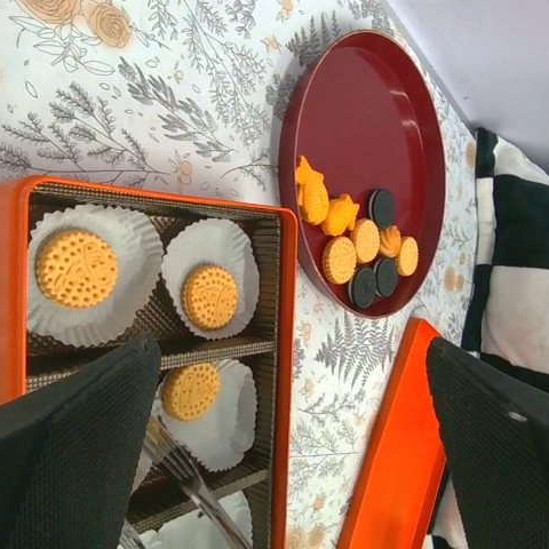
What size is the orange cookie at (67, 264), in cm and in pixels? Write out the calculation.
Actual span ≈ 4.7 cm
Edge pixels: (41, 251), (113, 287)
Span in pixels = √((113 - 41)² + (287 - 251)²) = 80 px
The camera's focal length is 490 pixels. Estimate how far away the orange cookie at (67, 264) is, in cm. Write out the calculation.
Distance from the camera = focal length · actual span / span in pixels = 490 · 4.7 / 80 = 28.8 cm
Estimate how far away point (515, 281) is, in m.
0.758
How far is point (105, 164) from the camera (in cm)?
32.2
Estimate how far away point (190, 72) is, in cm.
36.7
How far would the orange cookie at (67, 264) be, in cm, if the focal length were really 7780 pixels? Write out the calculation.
Distance from the camera = focal length · actual span / span in pixels = 7780 · 4.7 / 80 = 457.1 cm
